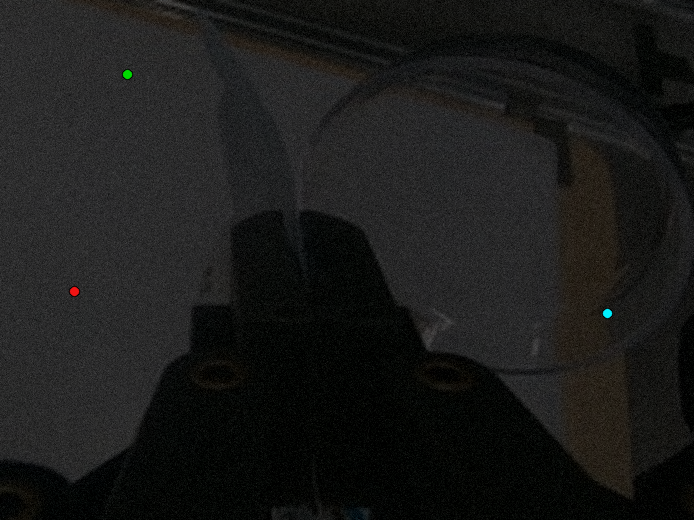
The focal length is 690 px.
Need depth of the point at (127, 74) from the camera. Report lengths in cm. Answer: 32.3 cm
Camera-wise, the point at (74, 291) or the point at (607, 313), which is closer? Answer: the point at (607, 313)
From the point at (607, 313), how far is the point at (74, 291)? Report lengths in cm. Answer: 19.8 cm
